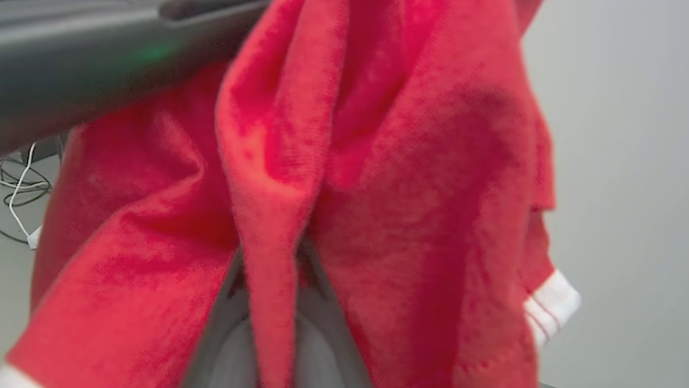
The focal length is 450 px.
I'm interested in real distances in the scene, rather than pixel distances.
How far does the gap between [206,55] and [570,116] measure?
0.51 m

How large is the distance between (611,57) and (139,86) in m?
0.51

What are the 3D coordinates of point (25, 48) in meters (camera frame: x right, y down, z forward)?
(-0.056, -0.026, 0.070)

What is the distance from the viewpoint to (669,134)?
48.4cm

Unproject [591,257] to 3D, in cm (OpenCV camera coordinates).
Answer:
(28.8, 7.6, 56.0)

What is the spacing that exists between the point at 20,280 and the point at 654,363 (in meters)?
1.20

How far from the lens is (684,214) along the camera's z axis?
0.51m

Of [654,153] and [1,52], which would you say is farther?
[654,153]

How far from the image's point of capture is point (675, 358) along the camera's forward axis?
56.5cm

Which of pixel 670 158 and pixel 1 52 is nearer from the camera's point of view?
pixel 1 52

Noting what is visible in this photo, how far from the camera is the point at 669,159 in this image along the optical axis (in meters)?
0.49

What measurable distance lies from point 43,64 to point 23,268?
1189 millimetres

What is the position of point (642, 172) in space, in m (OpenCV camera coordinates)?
(0.312, -0.022, 0.507)

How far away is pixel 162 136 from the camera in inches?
3.76

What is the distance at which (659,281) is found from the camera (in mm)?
540

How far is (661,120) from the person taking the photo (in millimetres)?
483

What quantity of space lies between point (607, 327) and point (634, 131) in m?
0.25

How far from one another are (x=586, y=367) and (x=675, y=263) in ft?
0.60

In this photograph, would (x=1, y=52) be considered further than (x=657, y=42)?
No

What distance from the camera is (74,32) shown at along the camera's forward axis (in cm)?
7.4

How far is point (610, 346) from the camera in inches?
23.25
